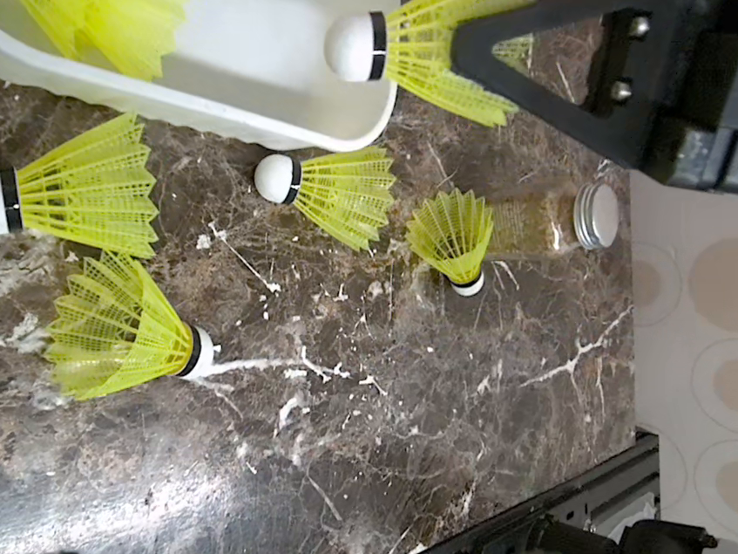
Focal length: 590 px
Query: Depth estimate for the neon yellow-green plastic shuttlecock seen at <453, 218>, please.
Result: I'd say 17.4 inches.
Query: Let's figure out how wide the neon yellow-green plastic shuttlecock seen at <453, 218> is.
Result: About 2.4 inches across.
